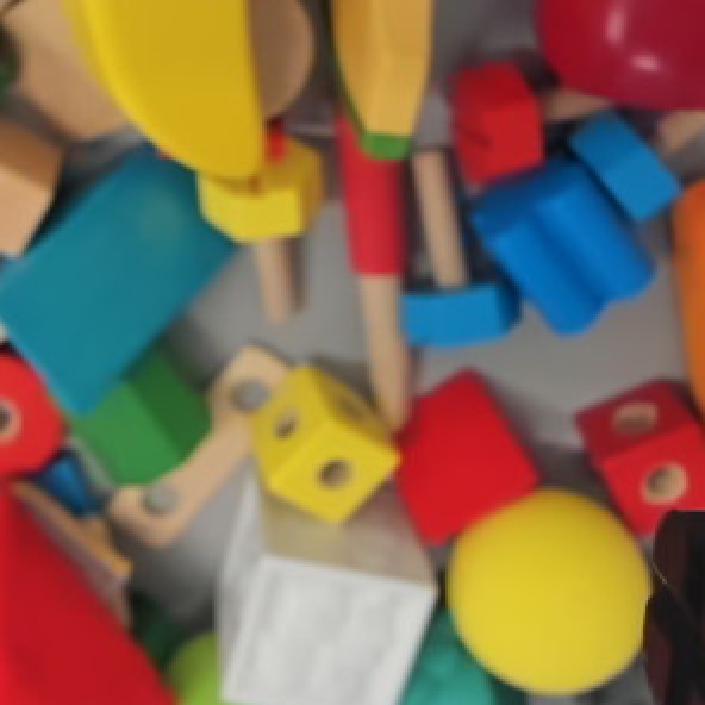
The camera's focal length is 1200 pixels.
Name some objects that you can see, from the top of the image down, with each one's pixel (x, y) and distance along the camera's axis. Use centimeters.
yellow cube with hole: [282, 201]; 34.3 cm
yellow cube with hole: [320, 446]; 36.7 cm
red pyramid block: [460, 460]; 38.1 cm
yellow ball: [548, 591]; 35.9 cm

